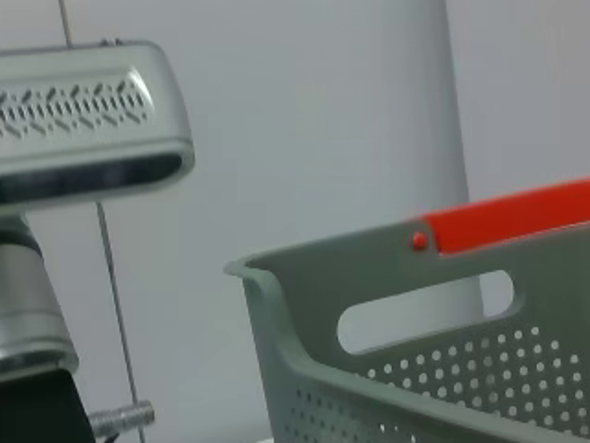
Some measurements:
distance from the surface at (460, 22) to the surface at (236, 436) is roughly 39 cm
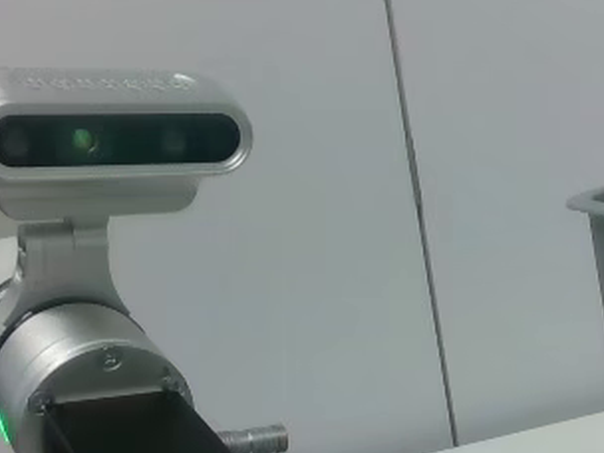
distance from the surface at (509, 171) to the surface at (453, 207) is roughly 5 cm
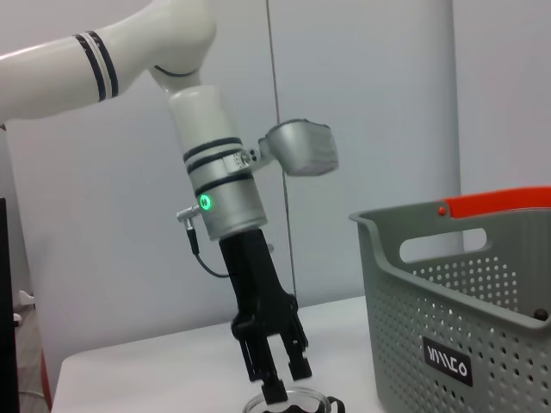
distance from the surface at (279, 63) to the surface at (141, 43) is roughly 40 cm
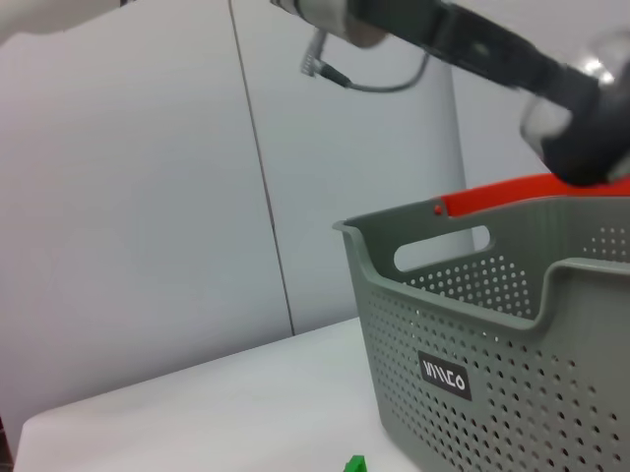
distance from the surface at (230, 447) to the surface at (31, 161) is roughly 45 cm
